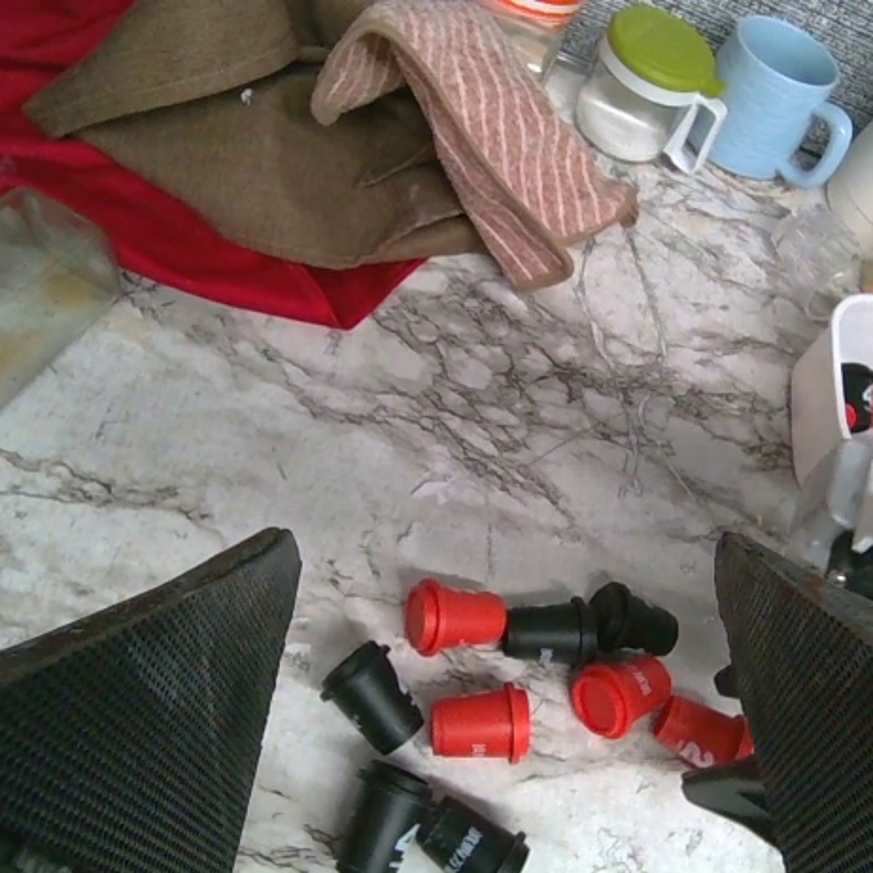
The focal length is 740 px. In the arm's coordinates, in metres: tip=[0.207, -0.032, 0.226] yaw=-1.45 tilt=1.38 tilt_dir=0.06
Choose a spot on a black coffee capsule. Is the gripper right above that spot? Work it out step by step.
Black coffee capsule: pixel (363, 684)
Where the gripper would land: (355, 706)
Gap right in the image ≈ 0.002 m
Gap up in the image ≈ 0.008 m
Image right, in the arm's axes = (cos(yaw), sin(yaw)) = (cos(-1.45), sin(-1.45)) = (0.121, -0.993)
Image up, in the arm's axes = (-sin(yaw), cos(yaw)) = (0.993, 0.121)
Move = gap right · image right + gap up · image up = 0.002 · (0.121, -0.993) + 0.008 · (0.993, 0.121) = (0.008, -0.001) m
New position = tip + move = (0.207, -0.032) + (0.008, -0.001) = (0.215, -0.033) m
Length of the move = √(0.008² + (-0.001)²) = 0.008 m
Lined up (within 0.02 m)? 0.008 < 0.02, so yes
